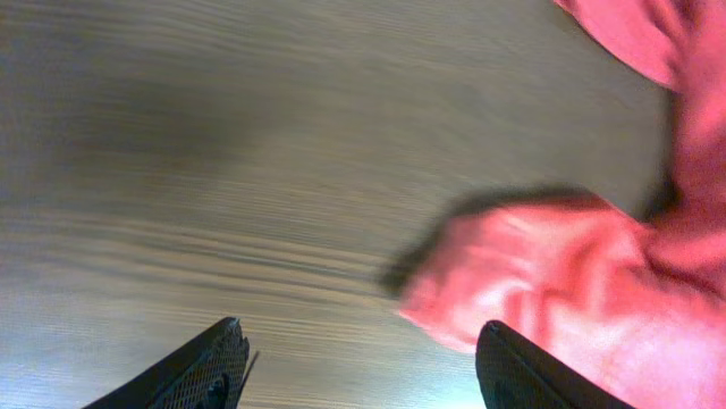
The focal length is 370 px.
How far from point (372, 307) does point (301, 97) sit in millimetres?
159

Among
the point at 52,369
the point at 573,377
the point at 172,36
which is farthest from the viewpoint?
the point at 172,36

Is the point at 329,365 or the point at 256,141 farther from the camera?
the point at 256,141

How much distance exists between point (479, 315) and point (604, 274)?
9.8cm

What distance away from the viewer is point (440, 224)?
26.3cm

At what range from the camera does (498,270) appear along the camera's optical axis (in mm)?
240

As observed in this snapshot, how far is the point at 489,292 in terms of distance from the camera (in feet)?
0.770

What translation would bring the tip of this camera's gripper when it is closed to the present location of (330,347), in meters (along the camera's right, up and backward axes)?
(-0.019, -0.059, -0.147)

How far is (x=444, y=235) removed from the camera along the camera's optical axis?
0.859 feet

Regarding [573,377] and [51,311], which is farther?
[51,311]

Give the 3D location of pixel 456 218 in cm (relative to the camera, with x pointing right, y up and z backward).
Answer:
(7.0, -1.1, -26.5)

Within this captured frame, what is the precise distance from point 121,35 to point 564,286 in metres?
0.364

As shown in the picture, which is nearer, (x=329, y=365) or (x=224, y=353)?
(x=224, y=353)

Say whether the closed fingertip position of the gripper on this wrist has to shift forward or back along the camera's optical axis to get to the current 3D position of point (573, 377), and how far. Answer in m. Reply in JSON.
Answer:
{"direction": "back", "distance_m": 0.032}

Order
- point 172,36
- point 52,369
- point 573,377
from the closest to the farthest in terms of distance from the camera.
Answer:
point 573,377 → point 52,369 → point 172,36

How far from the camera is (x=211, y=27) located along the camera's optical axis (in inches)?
10.89

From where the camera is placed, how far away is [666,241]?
0.848ft

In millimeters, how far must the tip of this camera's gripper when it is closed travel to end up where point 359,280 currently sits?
157

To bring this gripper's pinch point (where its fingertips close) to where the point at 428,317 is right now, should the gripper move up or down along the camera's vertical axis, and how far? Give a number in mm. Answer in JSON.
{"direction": "down", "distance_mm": 37}

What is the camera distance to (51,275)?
0.772 feet

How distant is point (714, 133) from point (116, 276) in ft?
1.410

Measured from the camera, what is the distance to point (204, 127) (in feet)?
0.859

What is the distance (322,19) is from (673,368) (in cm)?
35.3

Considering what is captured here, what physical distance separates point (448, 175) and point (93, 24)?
0.285m

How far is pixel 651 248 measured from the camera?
26.3 cm

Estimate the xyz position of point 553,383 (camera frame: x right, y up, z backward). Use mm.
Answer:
(33, -30, -62)

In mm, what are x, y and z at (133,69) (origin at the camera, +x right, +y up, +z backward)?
(-165, 97, -265)
